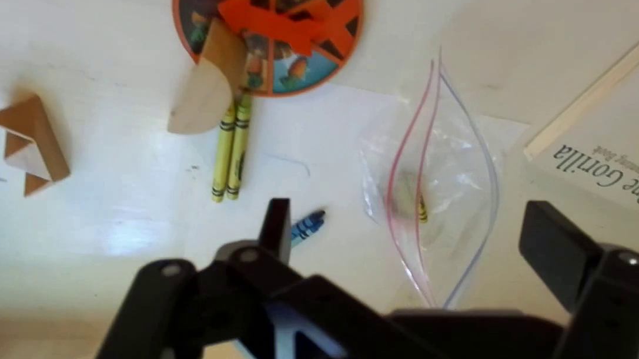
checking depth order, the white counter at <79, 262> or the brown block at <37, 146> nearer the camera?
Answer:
the brown block
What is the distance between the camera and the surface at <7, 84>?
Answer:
232 millimeters
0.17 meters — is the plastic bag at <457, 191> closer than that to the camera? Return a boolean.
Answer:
false
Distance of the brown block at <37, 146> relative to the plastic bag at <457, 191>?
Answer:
287 millimeters
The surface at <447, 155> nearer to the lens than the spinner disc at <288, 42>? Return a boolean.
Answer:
false
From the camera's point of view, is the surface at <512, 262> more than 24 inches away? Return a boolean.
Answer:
false
